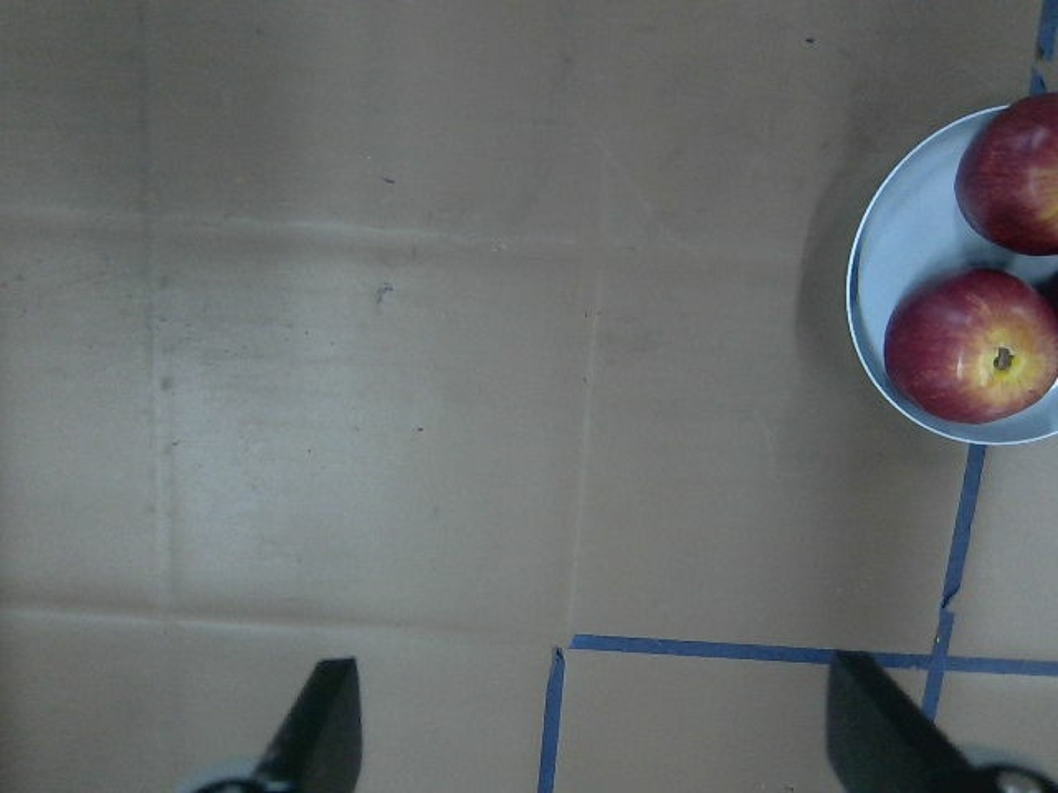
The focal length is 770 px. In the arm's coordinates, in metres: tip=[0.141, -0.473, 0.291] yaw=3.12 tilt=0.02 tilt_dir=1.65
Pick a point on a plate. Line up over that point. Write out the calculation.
Plate: at (901, 281)
Where the gripper would land: (556, 436)
Gap right in the image ≈ 0.196 m
Gap up in the image ≈ 0.084 m
Image right, in the arm's axes = (cos(yaw), sin(yaw)) = (cos(3.12), sin(3.12)) = (-1.000, 0.022)
Image up, in the arm's axes = (-sin(yaw), cos(yaw)) = (-0.022, -1.000)
Move = gap right × image right + gap up × image up = 0.196 × (-1.000, 0.022) + 0.084 × (-0.022, -1.000) = (-0.198, -0.080) m
Target = tip + move = (0.141, -0.473) + (-0.198, -0.080) = (-0.057, -0.553) m
Distance to move = √((-0.198)² + (-0.080)²) = 0.214 m
Lined up before the move (within 0.02 m)? 0.214 ≥ 0.02, so no
